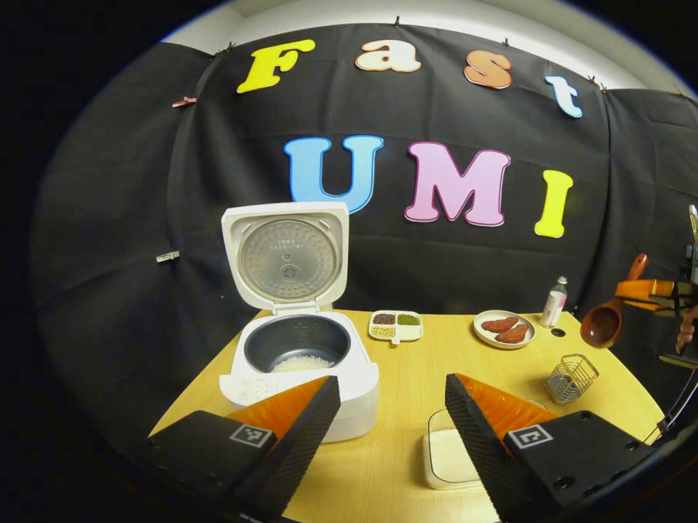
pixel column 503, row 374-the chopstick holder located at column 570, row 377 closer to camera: The chopstick holder located at column 570, row 377.
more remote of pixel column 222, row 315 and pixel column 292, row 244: Pixel column 222, row 315.
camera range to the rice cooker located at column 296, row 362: 49.7cm.
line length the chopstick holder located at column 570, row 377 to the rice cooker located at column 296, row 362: 60.7cm.
